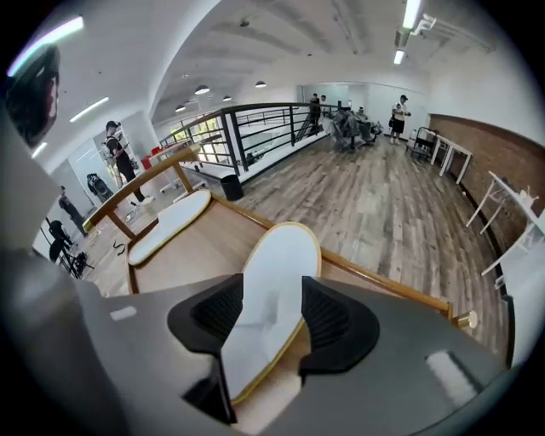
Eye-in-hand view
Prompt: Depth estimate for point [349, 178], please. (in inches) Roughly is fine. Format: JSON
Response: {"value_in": 62}

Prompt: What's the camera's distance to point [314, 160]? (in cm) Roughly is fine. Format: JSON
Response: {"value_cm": 215}

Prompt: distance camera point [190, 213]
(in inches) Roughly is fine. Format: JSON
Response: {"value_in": 11}

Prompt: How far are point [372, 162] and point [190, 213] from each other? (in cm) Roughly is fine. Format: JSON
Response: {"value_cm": 277}

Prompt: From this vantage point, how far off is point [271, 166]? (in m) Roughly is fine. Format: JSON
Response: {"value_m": 2.09}

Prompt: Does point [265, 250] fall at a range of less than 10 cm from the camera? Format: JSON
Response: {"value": false}

